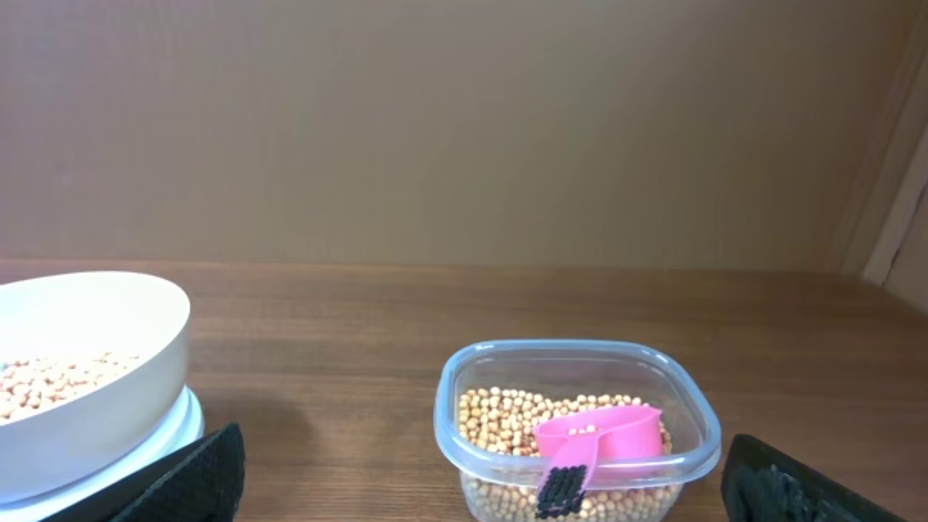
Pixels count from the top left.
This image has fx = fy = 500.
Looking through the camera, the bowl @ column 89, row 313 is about 0.347 m away.
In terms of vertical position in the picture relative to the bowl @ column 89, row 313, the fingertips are further down.
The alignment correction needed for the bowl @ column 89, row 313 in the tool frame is 0.281 m left and 0.098 m down.
